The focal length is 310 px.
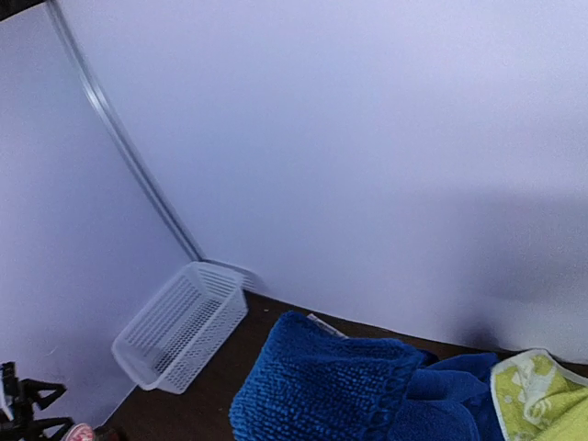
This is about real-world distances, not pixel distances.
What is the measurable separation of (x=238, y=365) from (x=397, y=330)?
13.51 inches

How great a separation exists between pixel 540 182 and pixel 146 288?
0.858 meters

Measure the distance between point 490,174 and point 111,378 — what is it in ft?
3.059

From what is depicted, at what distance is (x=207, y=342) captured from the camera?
62.5cm

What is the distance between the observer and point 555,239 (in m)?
0.260

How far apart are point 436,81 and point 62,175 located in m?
0.744

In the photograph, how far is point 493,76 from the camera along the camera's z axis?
8.47 inches

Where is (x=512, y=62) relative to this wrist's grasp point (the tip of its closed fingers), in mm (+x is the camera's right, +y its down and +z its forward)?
(178, -186, 105)

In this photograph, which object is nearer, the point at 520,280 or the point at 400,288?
the point at 520,280

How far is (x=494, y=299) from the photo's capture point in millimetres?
362

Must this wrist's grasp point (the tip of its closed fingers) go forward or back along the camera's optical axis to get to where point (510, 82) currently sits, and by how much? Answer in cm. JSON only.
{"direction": "forward", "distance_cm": 11.6}

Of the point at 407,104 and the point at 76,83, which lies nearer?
the point at 407,104

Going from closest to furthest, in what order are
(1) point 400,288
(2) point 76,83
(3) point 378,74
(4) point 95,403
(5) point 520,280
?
1. (3) point 378,74
2. (5) point 520,280
3. (1) point 400,288
4. (2) point 76,83
5. (4) point 95,403

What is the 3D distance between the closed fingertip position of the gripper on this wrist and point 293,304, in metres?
0.639

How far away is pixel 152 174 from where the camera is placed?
727 millimetres

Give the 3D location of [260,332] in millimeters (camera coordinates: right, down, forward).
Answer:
(-88, 261, 682)

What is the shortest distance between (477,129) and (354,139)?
5.57 inches

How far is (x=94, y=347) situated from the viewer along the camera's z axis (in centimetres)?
63.4

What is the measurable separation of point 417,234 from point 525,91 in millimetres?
224

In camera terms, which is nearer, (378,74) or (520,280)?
(378,74)

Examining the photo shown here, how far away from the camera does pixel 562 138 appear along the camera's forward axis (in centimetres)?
20.3

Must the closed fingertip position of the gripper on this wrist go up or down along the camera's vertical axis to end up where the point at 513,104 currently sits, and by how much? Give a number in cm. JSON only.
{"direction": "up", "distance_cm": 15.6}

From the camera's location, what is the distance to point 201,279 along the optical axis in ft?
2.788

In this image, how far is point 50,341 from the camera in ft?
1.783

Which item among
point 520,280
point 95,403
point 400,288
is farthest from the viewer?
point 95,403

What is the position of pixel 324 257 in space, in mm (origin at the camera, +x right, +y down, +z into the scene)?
(45, 67, 529)

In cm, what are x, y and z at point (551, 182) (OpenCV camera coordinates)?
(24.7, -3.5, 23.3)
